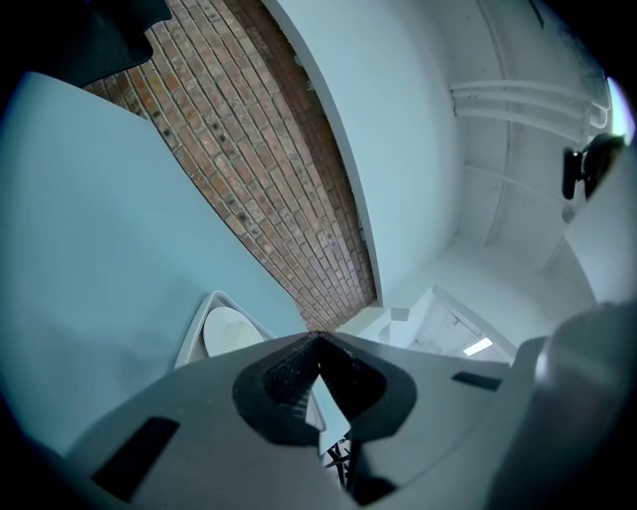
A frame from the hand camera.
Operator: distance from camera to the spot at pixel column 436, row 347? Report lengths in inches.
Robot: 159.6
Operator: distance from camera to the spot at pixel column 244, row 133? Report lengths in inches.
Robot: 20.4
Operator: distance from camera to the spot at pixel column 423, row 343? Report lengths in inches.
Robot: 184.5
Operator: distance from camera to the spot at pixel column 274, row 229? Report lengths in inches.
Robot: 31.7
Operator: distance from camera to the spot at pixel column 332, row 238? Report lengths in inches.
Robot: 40.2
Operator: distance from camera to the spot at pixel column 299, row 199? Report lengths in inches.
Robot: 31.1
